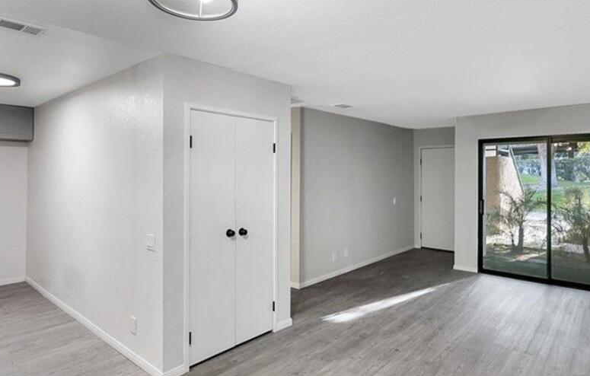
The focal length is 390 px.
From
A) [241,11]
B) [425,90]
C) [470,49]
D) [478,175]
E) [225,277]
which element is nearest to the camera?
[241,11]

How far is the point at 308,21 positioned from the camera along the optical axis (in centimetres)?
218

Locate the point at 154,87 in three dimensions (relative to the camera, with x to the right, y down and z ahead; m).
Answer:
(-1.06, -0.76, 2.89)

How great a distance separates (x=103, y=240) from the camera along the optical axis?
3576 mm

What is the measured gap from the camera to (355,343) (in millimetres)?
3553

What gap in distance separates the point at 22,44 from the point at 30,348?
2538 mm

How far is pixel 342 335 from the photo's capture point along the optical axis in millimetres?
3720

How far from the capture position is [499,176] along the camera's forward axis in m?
5.59

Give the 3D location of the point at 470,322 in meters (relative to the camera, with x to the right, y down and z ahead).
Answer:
(1.77, 1.34, 4.02)

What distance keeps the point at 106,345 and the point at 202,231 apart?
143 centimetres

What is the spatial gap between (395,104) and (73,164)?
12.3 feet

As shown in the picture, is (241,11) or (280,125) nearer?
(241,11)

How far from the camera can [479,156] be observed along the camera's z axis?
5719mm

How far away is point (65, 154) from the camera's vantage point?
4.26 m

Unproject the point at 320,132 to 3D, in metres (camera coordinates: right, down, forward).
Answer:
(0.35, -0.78, 5.38)

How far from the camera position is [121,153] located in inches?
129

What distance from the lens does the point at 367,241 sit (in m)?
6.42

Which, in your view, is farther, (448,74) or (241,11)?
(448,74)

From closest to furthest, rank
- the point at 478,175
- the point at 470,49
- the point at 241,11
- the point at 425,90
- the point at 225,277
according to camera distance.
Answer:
the point at 241,11 → the point at 470,49 → the point at 225,277 → the point at 425,90 → the point at 478,175

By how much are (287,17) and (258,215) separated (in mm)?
1918

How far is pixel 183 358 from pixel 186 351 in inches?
2.0

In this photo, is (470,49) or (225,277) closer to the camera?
(470,49)

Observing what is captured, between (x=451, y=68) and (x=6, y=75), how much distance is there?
12.8 ft
